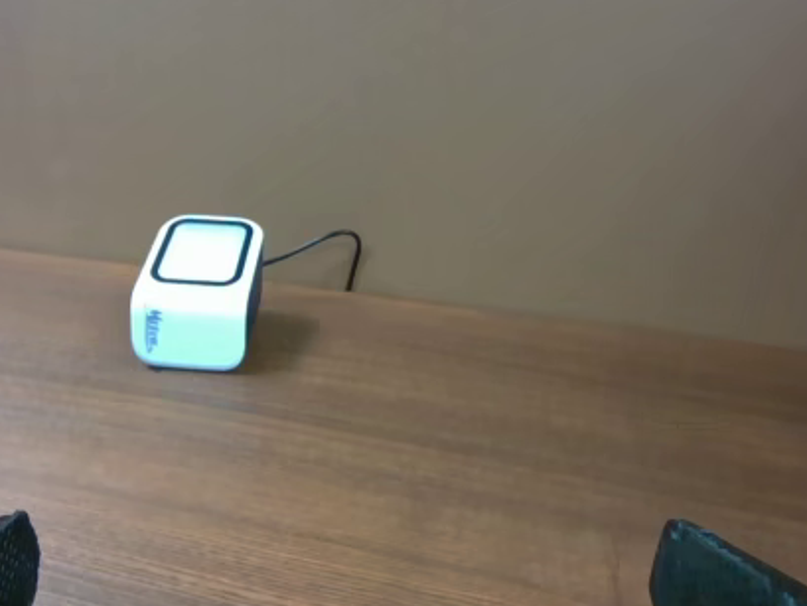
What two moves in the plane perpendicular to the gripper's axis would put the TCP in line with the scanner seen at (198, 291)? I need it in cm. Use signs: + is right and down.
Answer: (-11.3, 11.3)
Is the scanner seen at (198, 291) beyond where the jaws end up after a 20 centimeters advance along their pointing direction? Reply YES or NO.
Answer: YES.
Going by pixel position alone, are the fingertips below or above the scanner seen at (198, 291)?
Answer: Below.
